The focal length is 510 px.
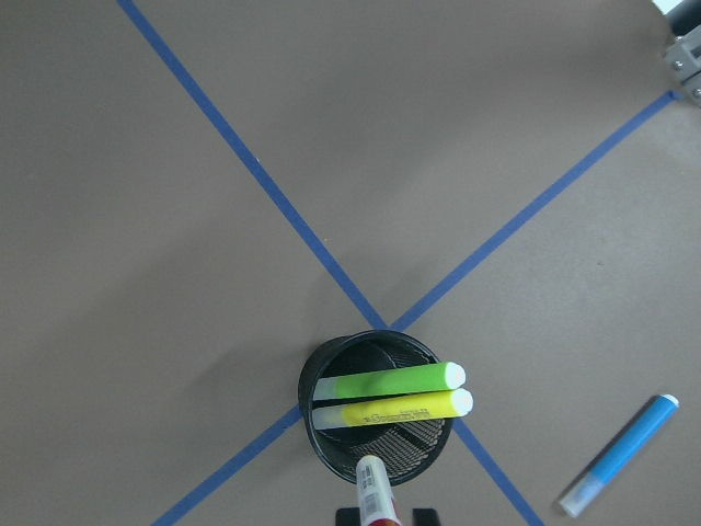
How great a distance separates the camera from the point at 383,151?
419 millimetres

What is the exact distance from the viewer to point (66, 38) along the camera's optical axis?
388 mm

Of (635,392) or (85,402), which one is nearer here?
(85,402)

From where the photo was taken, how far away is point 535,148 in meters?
0.443

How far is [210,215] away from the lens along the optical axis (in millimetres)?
388

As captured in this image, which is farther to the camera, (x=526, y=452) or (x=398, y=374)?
(x=526, y=452)

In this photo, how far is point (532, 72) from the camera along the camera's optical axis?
45.3cm

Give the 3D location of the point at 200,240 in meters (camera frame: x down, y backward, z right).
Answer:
(-0.019, -0.384, -0.113)

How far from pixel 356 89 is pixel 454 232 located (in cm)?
14.4

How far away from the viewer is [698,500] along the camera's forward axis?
0.425 m

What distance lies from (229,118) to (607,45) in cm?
35.2

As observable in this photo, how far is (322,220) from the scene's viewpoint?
15.85 inches

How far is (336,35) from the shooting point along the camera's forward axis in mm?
426

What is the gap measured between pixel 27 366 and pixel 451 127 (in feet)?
1.218

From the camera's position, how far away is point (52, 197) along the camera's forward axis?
1.216 ft

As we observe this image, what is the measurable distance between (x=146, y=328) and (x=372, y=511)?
25.5 cm

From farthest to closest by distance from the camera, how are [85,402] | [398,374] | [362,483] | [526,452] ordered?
[526,452] → [85,402] → [398,374] → [362,483]

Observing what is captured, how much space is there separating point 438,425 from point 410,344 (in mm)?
53

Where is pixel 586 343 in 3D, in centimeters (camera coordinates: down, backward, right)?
(6.6, -42.7, 19.8)

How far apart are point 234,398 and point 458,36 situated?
1.165ft

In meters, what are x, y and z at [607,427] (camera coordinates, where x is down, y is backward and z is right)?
(0.135, -0.419, 0.212)

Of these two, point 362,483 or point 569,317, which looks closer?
point 362,483

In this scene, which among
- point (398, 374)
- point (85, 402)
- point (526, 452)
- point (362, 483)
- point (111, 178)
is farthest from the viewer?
point (526, 452)
